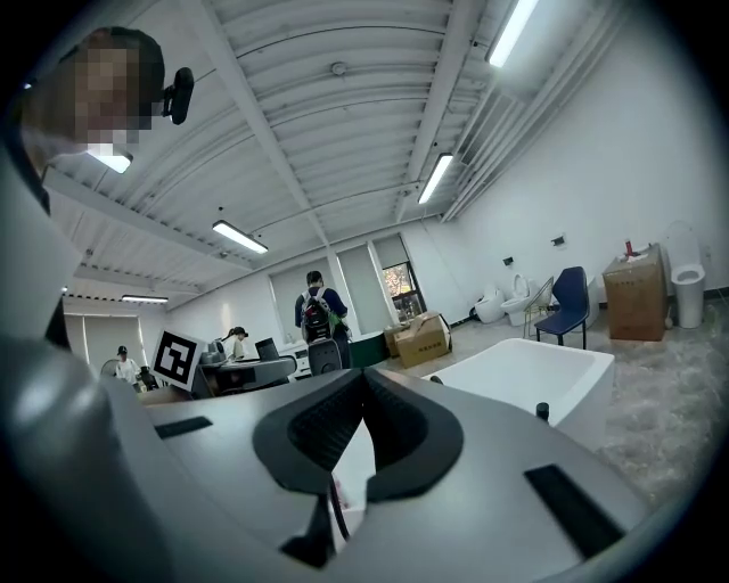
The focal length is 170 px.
**Is the point at (414, 164) nearer to the point the photo was taken from than the point at (436, 239)? (yes/no)**
yes

**Is the point at (360, 158) nearer to the point the photo was taken from than the point at (253, 301)? (yes/no)**
yes

**Is the point at (374, 193) nearer to the point the photo was taken from than the point at (361, 244)? (yes/no)**
yes

**depth from camera for the point at (370, 232)
(Unit: meters) Just the number.**
3.91

